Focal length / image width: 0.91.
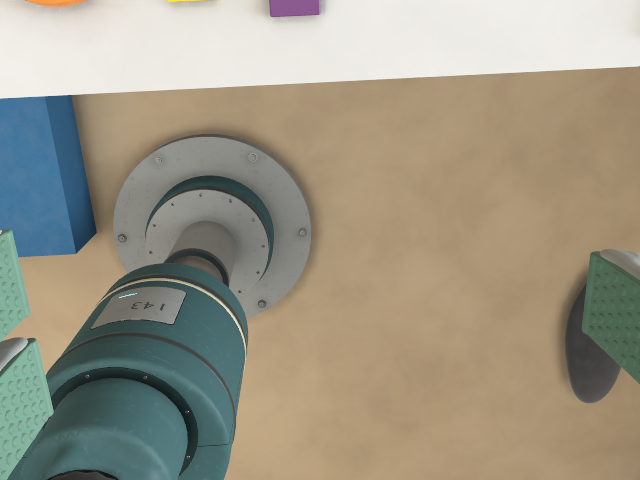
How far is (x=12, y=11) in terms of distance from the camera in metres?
0.63

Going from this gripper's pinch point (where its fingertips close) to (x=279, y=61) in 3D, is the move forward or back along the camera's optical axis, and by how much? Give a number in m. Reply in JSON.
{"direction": "forward", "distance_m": 0.487}

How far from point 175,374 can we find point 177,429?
0.07 metres

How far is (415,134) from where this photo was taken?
1.63 meters

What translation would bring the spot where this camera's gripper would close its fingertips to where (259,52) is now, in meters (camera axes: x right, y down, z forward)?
(-0.066, -0.231, 0.483)

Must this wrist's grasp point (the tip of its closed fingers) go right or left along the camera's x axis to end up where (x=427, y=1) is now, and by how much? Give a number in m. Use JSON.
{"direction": "right", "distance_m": 0.121}

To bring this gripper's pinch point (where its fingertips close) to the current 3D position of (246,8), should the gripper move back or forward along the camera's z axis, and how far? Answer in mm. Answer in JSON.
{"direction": "forward", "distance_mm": 467}

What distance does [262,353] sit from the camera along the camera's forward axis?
1848mm

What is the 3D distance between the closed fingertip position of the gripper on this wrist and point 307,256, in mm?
1519

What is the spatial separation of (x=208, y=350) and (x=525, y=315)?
126.2 cm

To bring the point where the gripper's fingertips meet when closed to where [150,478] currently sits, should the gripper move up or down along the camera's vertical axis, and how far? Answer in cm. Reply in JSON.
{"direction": "down", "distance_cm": 25.7}

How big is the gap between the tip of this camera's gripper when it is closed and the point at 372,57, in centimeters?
54.3

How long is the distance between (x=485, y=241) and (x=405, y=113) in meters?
0.46

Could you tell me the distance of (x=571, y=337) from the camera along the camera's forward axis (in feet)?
5.91

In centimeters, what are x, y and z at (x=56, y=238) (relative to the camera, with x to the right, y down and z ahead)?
(-68.4, -0.4, 151.7)

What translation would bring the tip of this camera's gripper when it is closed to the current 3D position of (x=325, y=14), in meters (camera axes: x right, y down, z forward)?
(0.008, -0.270, 0.472)

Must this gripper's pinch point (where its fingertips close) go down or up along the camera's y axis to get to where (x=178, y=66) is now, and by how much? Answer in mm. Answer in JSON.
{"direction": "up", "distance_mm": 216}

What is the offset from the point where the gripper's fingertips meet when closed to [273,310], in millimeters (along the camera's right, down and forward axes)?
(-141, 197, 1624)

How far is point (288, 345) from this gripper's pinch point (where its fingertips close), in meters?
1.70

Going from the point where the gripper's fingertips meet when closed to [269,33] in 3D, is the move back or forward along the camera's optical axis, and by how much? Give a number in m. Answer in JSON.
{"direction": "forward", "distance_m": 0.476}
